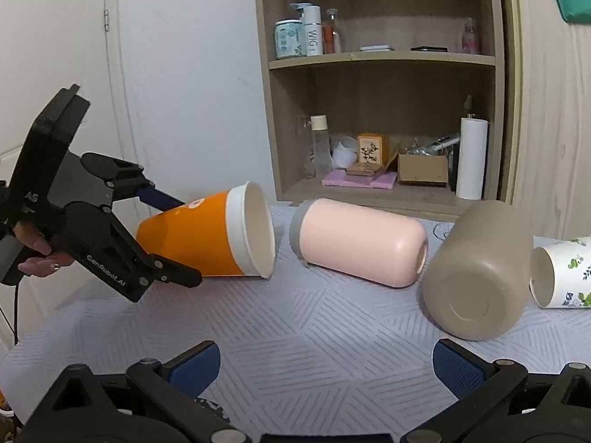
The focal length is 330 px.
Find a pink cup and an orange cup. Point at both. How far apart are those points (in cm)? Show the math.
Pink cup: pixel (361, 243), depth ≈ 27.0 cm
Orange cup: pixel (196, 240), depth ≈ 26.8 cm
Gap in the image plane ≈ 13.9 cm
Depth gap = 27.0 - 26.8 = 0.2 cm
Total distance = sqrt(gap in the image plane^2 + depth gap^2) = sqrt(13.9^2 + 0.2^2) = 13.9 cm
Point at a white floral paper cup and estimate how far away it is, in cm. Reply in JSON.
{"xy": [583, 271], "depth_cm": 20.7}
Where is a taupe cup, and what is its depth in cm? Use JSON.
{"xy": [476, 271], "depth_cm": 19.0}
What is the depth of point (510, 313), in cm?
18.8
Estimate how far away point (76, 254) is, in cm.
18.3
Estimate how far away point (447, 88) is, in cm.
74.0
